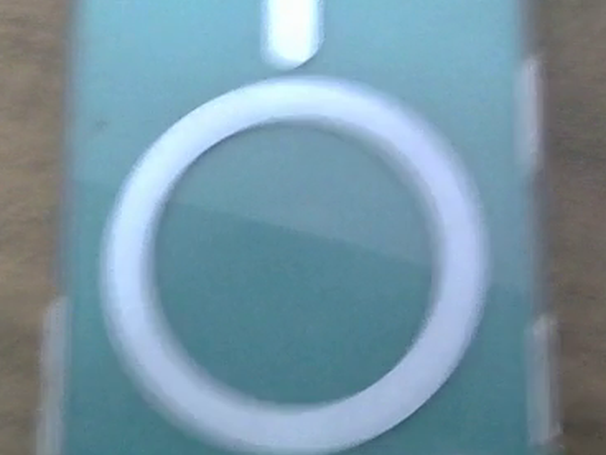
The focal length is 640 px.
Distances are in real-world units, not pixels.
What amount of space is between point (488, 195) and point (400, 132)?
0.054ft

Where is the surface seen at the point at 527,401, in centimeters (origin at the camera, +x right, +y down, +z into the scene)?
(3.3, 2.6, 9.3)

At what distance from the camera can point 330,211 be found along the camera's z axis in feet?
0.32

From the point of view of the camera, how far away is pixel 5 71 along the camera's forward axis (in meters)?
0.12

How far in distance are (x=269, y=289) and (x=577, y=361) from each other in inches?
1.98

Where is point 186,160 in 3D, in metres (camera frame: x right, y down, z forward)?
(-0.018, -0.010, 0.101)

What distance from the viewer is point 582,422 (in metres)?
0.10

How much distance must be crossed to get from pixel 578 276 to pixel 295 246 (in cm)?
4.6

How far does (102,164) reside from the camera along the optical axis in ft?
0.34

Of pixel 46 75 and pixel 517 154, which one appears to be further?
pixel 46 75

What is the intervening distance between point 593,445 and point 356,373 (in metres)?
0.04

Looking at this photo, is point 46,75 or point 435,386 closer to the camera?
point 435,386

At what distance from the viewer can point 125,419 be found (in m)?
0.09

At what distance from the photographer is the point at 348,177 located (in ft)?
0.33

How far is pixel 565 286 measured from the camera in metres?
0.10

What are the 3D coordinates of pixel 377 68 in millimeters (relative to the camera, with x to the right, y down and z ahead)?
(12, -25, 102)

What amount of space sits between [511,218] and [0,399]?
8.8cm

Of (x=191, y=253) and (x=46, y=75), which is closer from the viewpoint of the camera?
(x=191, y=253)

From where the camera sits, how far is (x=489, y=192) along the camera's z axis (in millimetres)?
97

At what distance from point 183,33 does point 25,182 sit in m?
0.04

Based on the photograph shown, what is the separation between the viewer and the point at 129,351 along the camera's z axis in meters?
0.10
